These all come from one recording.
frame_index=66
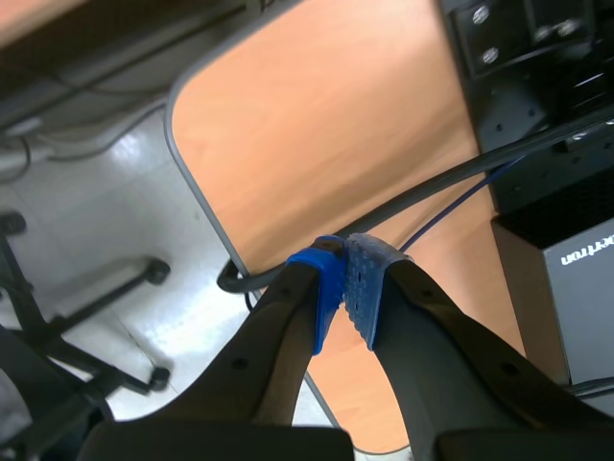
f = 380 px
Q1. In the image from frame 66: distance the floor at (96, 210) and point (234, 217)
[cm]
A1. Approximately 93.1 cm.

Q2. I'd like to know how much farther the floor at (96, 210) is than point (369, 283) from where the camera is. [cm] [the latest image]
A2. Approximately 97.7 cm.

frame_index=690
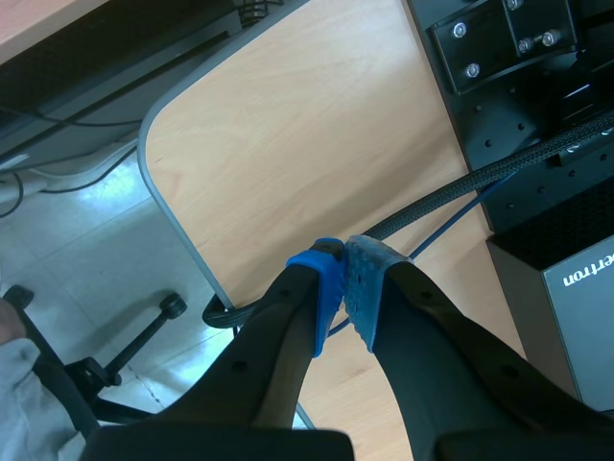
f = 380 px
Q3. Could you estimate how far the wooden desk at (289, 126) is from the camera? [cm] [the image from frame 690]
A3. Approximately 29.8 cm.

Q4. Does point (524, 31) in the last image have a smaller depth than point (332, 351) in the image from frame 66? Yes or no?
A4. Yes.

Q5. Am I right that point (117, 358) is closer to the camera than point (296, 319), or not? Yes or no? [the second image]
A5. No.

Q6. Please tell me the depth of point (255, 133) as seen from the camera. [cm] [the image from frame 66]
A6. Approximately 31.6 cm.

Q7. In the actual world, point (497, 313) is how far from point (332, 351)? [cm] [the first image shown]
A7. Approximately 18.2 cm.

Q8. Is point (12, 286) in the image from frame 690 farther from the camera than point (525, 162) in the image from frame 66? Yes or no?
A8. Yes.

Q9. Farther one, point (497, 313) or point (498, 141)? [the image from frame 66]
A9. Point (497, 313).

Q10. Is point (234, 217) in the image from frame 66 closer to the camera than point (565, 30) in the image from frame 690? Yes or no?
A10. No.

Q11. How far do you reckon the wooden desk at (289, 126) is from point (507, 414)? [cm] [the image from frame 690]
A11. Approximately 27.1 cm.

